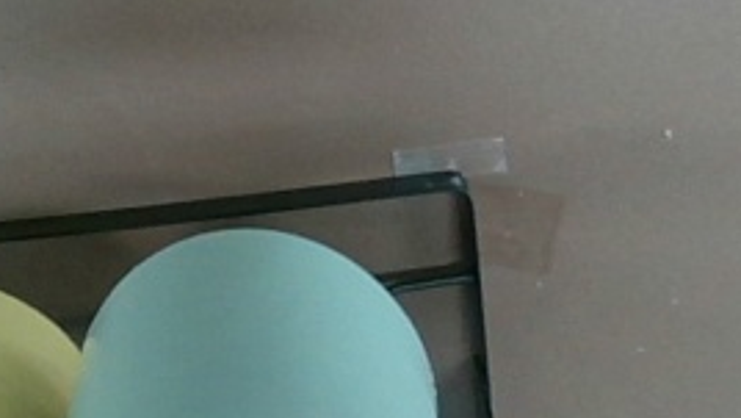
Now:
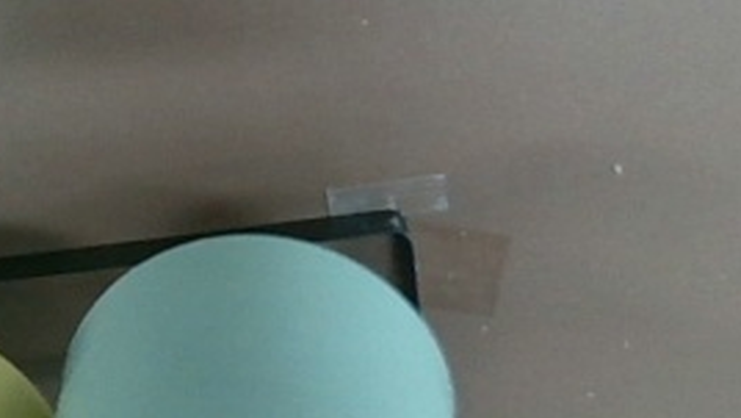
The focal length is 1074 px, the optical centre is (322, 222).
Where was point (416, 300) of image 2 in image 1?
[467, 264]
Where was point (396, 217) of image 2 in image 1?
[458, 177]
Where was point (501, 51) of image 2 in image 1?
[558, 20]
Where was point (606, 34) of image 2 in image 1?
[658, 5]
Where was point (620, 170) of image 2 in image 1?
[670, 134]
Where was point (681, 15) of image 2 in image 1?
out of view
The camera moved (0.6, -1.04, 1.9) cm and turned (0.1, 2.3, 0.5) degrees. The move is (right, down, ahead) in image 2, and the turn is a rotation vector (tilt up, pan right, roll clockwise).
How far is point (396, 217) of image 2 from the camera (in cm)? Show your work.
In image 1: (458, 177)
Lens distortion: small
With the camera's turn undone = (458, 177) rotated by (-0.1, -2.3, -0.5) degrees = (414, 178)
Shift in y = 178 - 217 = -39 px
Pixels from centre = 178 - 222 = -44 px
Depth = (focal length · move down - pixels from centre · move ahead) / shift = (1074 · (-1.04) - (-44) · 1.9) / (-39) = (-1116.96 - (-83.6)) / (-39) = -1033.36 / (-39) = 26.5 cm
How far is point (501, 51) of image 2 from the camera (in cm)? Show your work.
In image 1: (558, 20)
Lens distortion: small
With the camera's turn undone = (558, 20) rotated by (-0.1, -2.3, -0.5) degrees = (511, 22)
Shift in y = 22 - 51 = -29 px
Pixels from centre = 22 - 222 = -200 px
Depth = (focal length · move down - pixels from centre · move ahead) / shift = (1074 · (-1.04) - (-200) · 1.9) / (-29) = (-1116.96 - (-380)) / (-29) = -736.96 / (-29) = 25.4 cm
